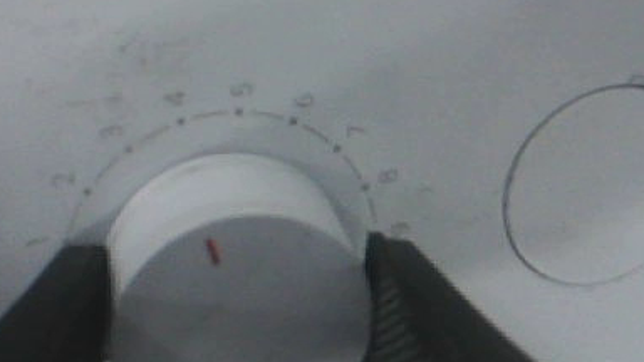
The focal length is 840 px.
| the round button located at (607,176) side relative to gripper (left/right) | Right |
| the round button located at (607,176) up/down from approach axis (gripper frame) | 11 mm up |
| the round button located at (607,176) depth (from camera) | 136 mm |
